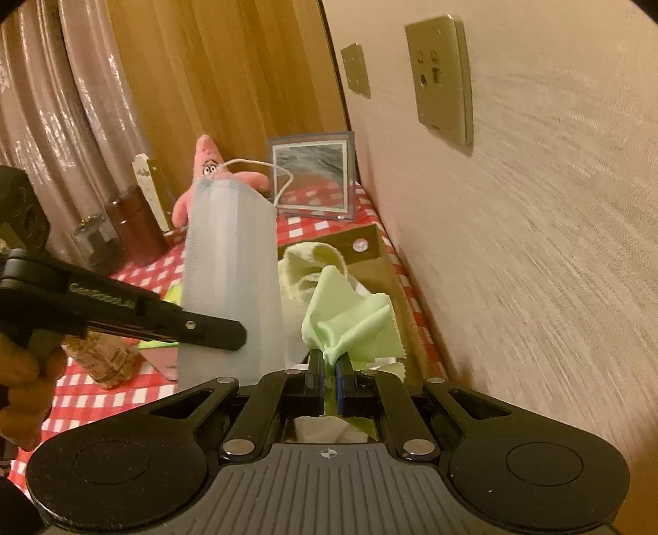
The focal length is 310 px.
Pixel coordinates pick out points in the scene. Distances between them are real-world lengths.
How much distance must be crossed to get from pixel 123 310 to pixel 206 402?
74 millimetres

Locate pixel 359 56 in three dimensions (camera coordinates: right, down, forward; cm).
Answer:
(4.5, -32.9, 35.7)

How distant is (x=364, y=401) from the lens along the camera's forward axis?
96mm

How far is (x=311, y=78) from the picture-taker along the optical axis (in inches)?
24.24

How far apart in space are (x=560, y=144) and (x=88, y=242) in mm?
963

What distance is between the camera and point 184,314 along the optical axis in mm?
133

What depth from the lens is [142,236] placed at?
671 mm

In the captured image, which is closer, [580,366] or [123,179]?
[580,366]

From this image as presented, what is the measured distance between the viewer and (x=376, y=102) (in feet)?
1.22

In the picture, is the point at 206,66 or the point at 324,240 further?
the point at 206,66

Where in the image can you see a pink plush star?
[209, 169]

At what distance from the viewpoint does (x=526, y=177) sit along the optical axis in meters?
0.12

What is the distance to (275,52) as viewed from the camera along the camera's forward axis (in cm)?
56.2

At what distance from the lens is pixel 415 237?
0.38 metres

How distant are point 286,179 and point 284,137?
0.313ft

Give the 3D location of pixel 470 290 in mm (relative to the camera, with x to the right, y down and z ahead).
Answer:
(115, 6, 231)

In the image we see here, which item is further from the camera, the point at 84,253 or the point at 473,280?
the point at 84,253

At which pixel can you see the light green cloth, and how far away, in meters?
(350,321), 0.150 meters

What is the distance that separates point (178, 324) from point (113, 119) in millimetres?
1874
